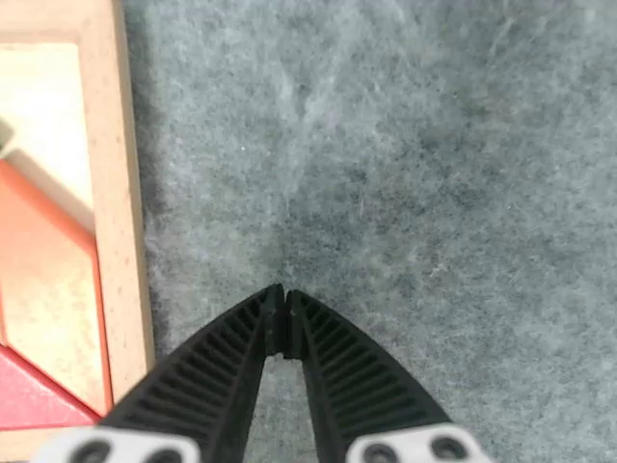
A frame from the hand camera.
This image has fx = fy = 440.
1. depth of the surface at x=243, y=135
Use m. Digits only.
0.12
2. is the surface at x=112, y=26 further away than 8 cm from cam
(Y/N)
Y
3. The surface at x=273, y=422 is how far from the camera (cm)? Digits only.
13
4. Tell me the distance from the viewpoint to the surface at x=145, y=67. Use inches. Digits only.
5
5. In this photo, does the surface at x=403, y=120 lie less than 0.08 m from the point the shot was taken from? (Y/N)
N
